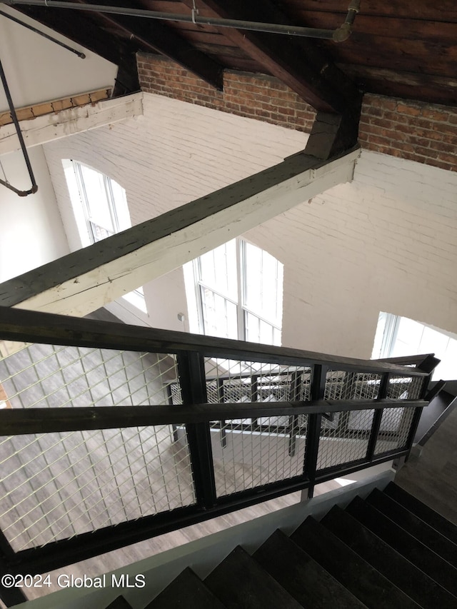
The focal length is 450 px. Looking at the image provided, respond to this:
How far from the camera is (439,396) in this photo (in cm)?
444

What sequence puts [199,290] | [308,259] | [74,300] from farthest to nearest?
1. [199,290]
2. [308,259]
3. [74,300]

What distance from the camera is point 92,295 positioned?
7.68 ft

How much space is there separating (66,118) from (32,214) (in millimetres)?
3545

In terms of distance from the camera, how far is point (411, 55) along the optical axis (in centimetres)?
259

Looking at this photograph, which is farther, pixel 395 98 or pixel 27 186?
pixel 27 186

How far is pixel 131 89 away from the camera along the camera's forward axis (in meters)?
5.25

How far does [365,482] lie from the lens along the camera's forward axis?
119 inches

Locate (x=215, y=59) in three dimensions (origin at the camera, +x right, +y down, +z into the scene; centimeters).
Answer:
(-12, -228, 420)

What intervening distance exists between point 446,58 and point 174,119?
10.9 feet

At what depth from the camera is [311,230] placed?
4.48 meters

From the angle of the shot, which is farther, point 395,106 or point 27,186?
point 27,186

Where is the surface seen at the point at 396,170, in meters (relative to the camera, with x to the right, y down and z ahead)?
(1.30, -1.04, 3.48)

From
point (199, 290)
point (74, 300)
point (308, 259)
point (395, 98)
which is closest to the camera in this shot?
point (74, 300)

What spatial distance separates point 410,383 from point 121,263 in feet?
7.57

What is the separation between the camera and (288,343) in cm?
537

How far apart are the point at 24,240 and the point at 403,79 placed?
706cm

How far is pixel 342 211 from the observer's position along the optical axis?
4125 millimetres

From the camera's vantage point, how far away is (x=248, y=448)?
4.61 meters

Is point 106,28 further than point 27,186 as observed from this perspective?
No

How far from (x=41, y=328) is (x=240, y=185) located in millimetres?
2232

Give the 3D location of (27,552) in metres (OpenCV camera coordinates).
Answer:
(-0.62, 0.77, 1.39)

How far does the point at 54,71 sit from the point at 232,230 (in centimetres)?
322
